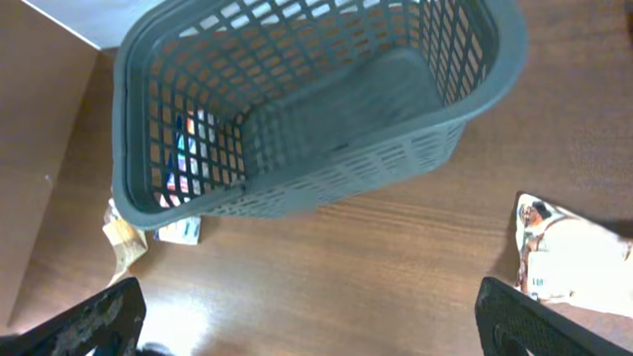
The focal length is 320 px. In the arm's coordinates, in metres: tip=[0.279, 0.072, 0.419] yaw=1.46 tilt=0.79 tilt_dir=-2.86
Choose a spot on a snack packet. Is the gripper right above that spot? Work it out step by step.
Snack packet: pixel (577, 260)
Where the gripper would land: (418, 277)
Offset right in the picture ≈ 0.192 m
Offset up in the picture ≈ 0.022 m
Picture right, in the arm's axes = (cos(yaw), sin(yaw)) = (cos(1.46), sin(1.46)) = (0.111, 0.994)
Picture up, in the arm's axes = (-sin(yaw), cos(yaw)) = (-0.994, 0.111)
Move = offset right × picture right + offset up × picture up = 0.192 × (0.111, 0.994) + 0.022 × (-0.994, 0.111) = (-0.001, 0.193) m
Target = tip + move = (0.279, 0.072) + (-0.001, 0.193) = (0.278, 0.265) m
Distance to move = √((-0.001)² + 0.193²) = 0.193 m
Lined up (within 0.02 m)? 0.193 ≥ 0.02, so no
